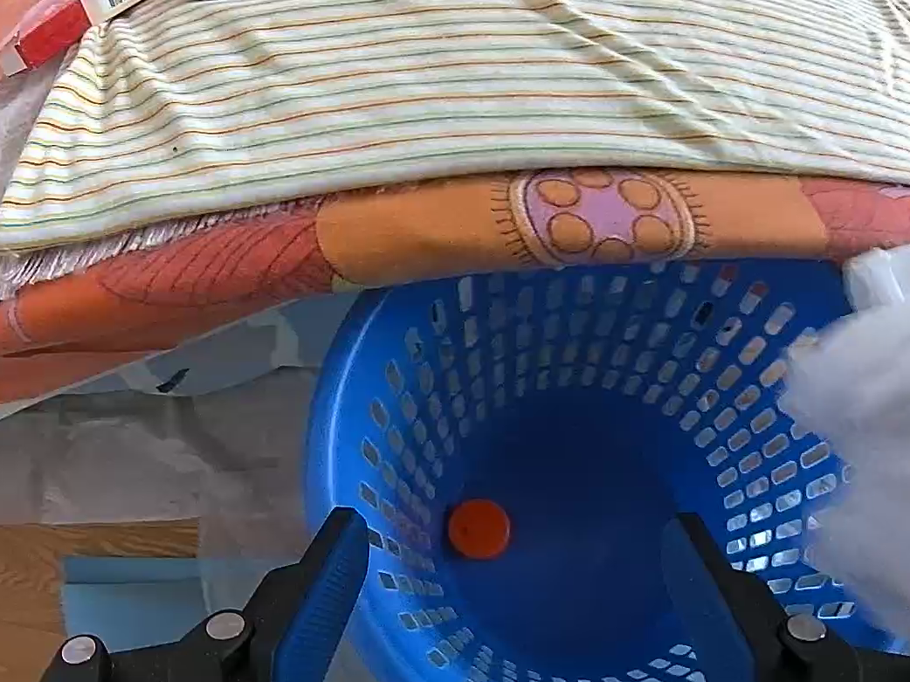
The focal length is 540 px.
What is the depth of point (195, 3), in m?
0.163
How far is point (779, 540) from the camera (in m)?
0.278
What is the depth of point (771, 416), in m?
0.288
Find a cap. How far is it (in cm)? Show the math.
Pixel: (479, 530)
Edge pixels: (479, 499), (479, 560)
Span in the image = 560 - 499 = 61 px
Actual span ≈ 4.5 cm
Distance = focal length × actual span / span in the image = 540 × 4.5 / 61 = 39.8 cm
